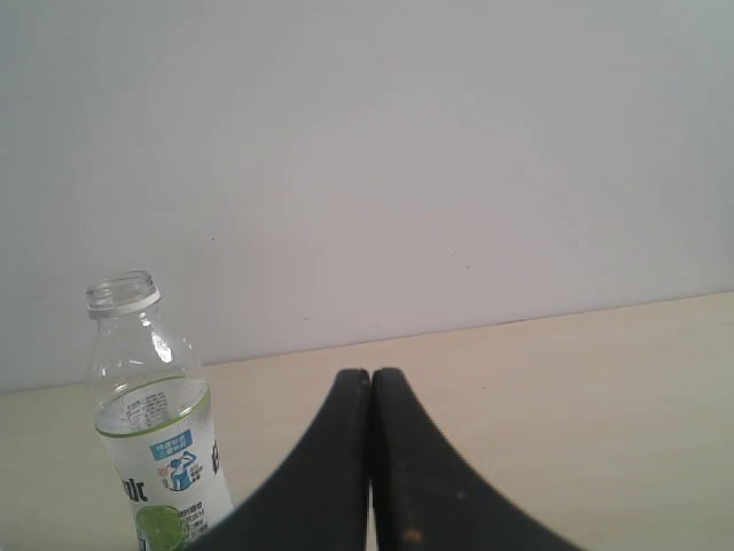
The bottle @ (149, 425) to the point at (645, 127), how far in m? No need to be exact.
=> roughly 0.61 meters
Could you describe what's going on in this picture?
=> An open, clear plastic bottle with a mostly white label stands on a light tan surface, in front of a plain pale wall. A dark, pointed shape, probably part of the gripper, reaches up from the bottom edge. Nothing appears to be held at the moment.
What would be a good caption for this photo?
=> An uncapped clear bottle stands near a plain pale wall.
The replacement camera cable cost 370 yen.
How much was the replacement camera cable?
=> The replacement camera cable cost 370 yen.
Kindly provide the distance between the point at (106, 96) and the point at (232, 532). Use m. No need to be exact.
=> I get 0.66 meters.
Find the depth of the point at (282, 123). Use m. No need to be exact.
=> The point at (282, 123) sits about 0.65 meters away.
